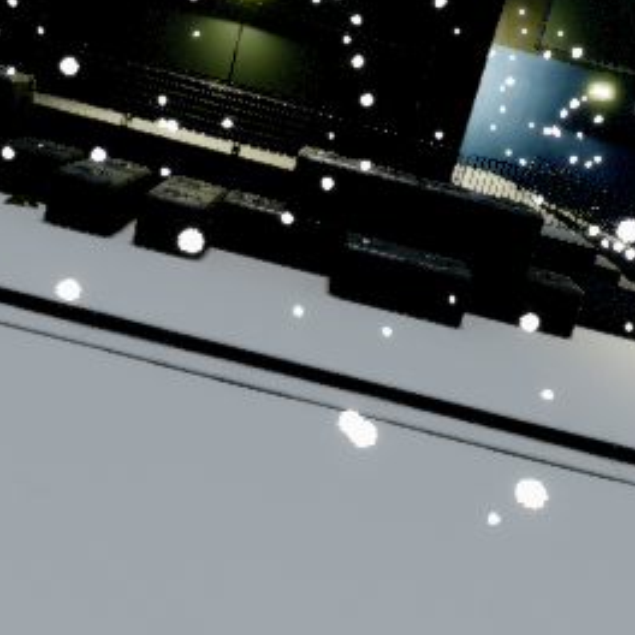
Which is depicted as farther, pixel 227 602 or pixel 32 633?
pixel 227 602

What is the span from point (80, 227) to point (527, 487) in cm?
904

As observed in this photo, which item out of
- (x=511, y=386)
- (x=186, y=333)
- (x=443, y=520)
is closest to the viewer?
(x=443, y=520)

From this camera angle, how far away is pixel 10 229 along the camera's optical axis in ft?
34.4

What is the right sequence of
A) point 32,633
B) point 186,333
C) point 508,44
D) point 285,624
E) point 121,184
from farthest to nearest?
point 508,44, point 121,184, point 186,333, point 285,624, point 32,633

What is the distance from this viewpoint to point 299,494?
21.8 ft

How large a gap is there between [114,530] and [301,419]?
2.74 m

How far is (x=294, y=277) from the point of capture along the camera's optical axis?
38.7ft

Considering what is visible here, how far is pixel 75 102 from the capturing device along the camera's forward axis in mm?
13918

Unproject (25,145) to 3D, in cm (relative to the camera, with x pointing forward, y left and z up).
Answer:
(1192, 459, 275)

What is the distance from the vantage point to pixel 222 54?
1396 centimetres

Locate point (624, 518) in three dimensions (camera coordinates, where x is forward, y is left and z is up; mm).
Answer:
(7753, -3017, -1932)

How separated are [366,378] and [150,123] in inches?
293

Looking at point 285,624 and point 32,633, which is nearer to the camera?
point 32,633

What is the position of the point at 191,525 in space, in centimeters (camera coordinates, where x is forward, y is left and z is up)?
(586, 93, -151)

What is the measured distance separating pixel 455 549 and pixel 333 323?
4.27 metres

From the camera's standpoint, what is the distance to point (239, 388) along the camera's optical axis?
829 centimetres

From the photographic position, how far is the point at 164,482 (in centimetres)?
629

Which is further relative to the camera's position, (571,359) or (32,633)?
(571,359)

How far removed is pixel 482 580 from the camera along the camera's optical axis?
20.2 feet

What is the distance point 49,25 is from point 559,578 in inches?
495

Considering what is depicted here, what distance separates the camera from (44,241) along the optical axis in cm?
1035

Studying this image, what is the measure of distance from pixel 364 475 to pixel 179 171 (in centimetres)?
740
